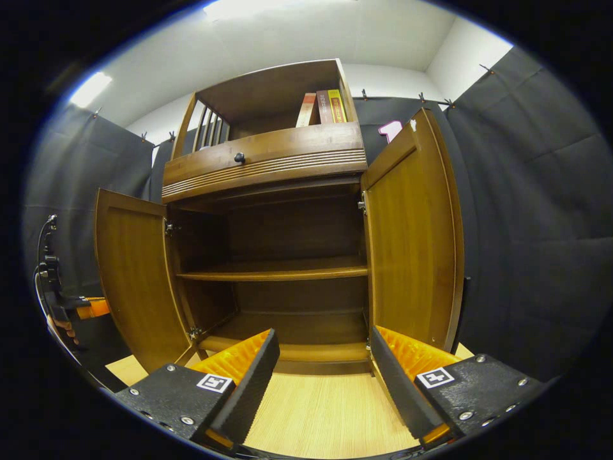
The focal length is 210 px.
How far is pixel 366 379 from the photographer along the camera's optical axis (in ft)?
1.516

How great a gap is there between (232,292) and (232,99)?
38.27 inches

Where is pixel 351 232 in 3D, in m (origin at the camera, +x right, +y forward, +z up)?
(0.172, 0.769, -0.009)

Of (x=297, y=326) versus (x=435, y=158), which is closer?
(x=435, y=158)

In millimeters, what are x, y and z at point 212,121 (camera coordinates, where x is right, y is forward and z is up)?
(-459, 788, 598)

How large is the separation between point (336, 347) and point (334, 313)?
11.04 inches

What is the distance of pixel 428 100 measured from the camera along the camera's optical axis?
0.956 m

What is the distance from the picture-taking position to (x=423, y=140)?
152mm

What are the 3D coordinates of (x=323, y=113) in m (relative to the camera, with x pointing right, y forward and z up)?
(0.052, 0.594, 0.451)

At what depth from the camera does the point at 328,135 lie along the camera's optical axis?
42.3 cm

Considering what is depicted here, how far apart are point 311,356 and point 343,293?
1.203 feet

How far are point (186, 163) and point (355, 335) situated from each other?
803 mm

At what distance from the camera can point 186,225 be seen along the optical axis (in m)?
0.590

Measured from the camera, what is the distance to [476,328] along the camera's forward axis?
739mm

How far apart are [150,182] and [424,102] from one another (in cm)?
180.6

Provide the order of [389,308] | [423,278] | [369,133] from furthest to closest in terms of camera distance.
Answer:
[369,133] → [389,308] → [423,278]

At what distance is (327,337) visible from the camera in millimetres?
622

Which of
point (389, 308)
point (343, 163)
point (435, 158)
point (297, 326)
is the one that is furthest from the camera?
point (297, 326)

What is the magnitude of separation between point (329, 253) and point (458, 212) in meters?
0.658

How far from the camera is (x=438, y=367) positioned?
0.220ft

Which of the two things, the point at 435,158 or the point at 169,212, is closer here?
the point at 435,158

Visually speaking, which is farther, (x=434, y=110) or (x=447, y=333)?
(x=434, y=110)

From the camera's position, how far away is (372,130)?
1003 millimetres
